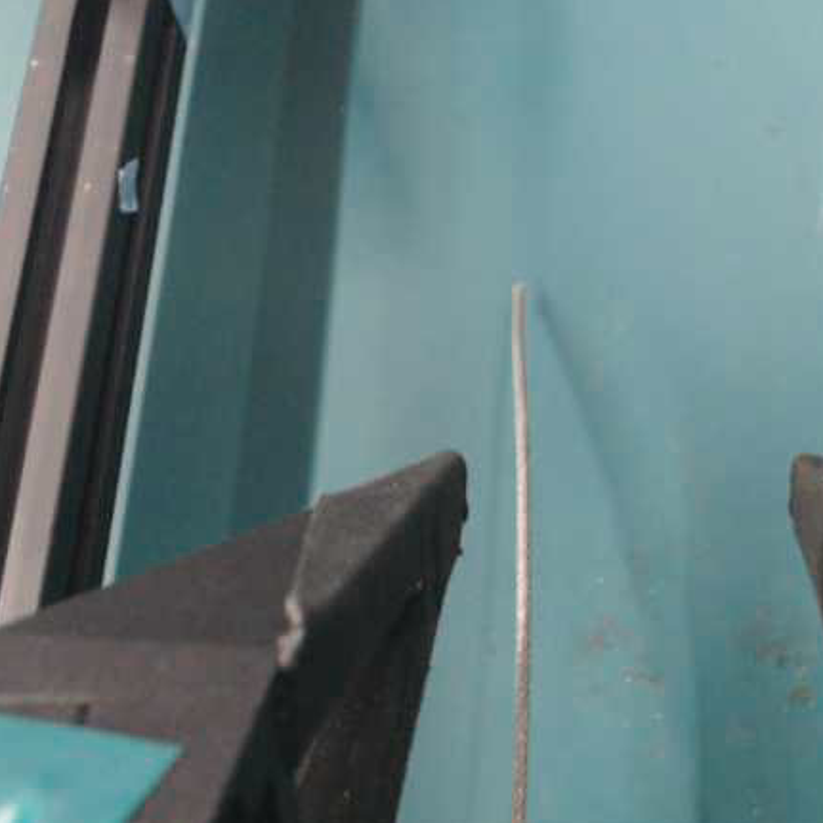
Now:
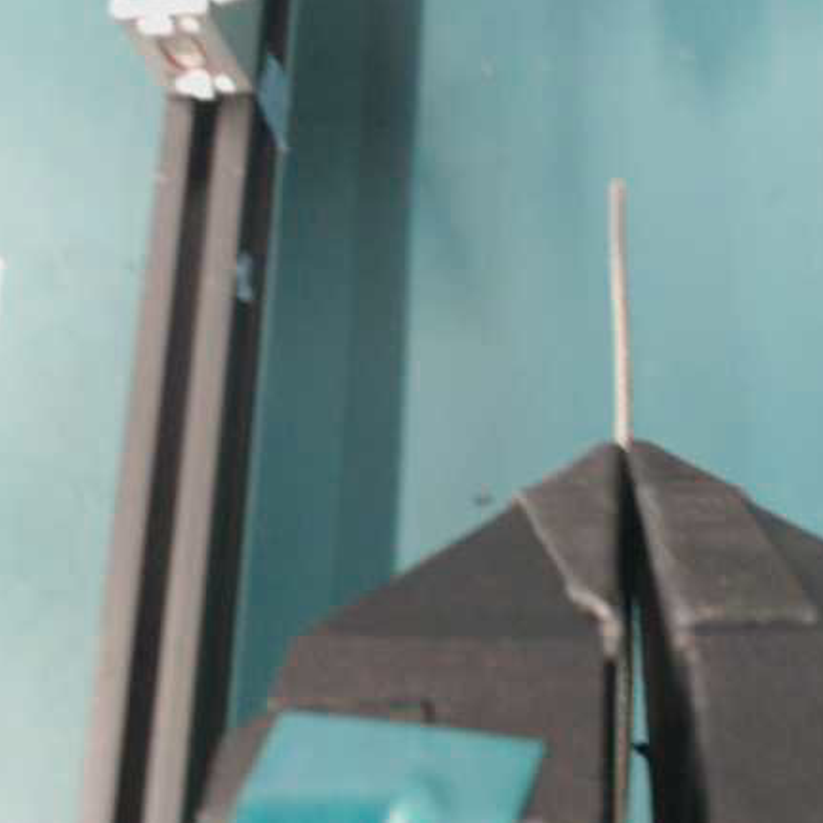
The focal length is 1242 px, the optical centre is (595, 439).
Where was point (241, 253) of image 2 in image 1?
[128, 156]
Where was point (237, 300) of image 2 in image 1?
[118, 209]
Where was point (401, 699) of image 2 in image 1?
on the gripper
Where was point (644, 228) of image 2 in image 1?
[616, 155]
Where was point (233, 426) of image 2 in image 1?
[107, 363]
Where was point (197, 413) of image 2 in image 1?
[60, 343]
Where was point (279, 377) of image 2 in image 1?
[177, 311]
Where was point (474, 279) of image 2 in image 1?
[414, 207]
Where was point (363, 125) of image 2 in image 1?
[292, 23]
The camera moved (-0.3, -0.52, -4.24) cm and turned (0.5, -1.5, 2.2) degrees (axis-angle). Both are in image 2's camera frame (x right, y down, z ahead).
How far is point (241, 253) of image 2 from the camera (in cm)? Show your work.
Match in image 1: (128, 156)
Lens distortion: small
Without the rotation = (128, 156) rotated by (-0.5, 1.5, -2.2) degrees = (155, 187)
Disparity in x = 155 − 241 = -86 px
Pixels from centre = 155 − 595 = -440 px
Depth = (focal length × move right − pixels from centre × move ahead) / disparity = (1242 × (-0.3) − (-440) × (-4.24)) / (-86) = (-372.6 − 1865.6) / (-86) = -2238.2 / (-86) = 26.0 cm
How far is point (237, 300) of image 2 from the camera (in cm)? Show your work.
Match in image 1: (118, 209)
Lens distortion: small
Without the rotation = (118, 209) rotated by (-0.5, 1.5, -2.2) degrees = (147, 240)
Disparity in x = 147 − 237 = -90 px
Pixels from centre = 147 − 595 = -448 px
Depth = (focal length × move right − pixels from centre × move ahead) / disparity = (1242 × (-0.3) − (-448) × (-4.24)) / (-90) = (-372.6 − 1899.52) / (-90) = -2272.12 / (-90) = 25.2 cm
